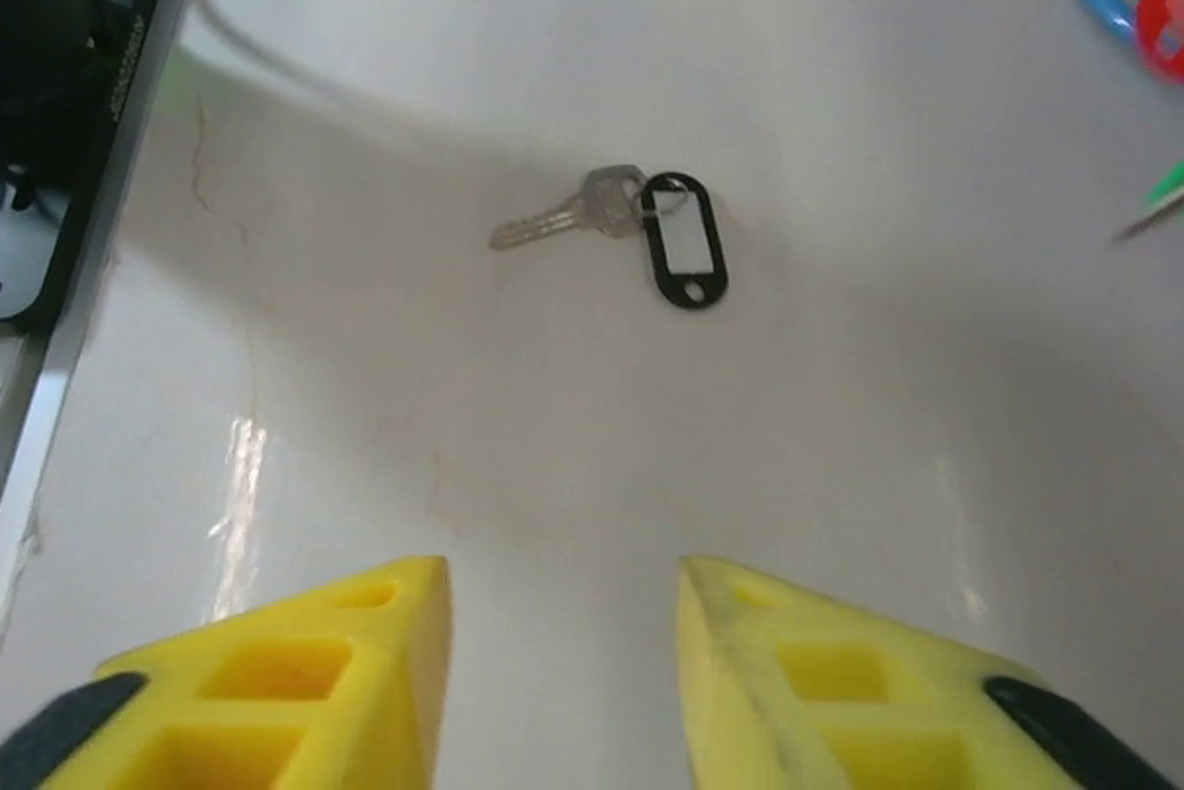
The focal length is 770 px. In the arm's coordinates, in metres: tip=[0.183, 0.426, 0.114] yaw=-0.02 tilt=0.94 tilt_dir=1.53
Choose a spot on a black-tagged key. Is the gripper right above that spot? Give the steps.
Black-tagged key: pixel (587, 214)
Where the gripper would land: (546, 652)
Error right in the picture: about 0.010 m
Error up in the picture: about 0.126 m
Picture right, in the arm's axes = (cos(yaw), sin(yaw)) = (cos(-0.02), sin(-0.02)) = (1.000, -0.020)
Picture up, in the arm's axes = (-sin(yaw), cos(yaw)) = (0.020, 1.000)
Move = error right * picture right + error up * picture up = 0.010 * (1.000, -0.020) + 0.126 * (0.020, 1.000) = (0.013, 0.126) m
Target = tip + move = (0.183, 0.426) + (0.013, 0.126) = (0.196, 0.552) m
Distance to move = sqrt(0.013^2 + 0.126^2) = 0.127 m
Lined up (within 0.02 m)? 0.127 >= 0.02, so no
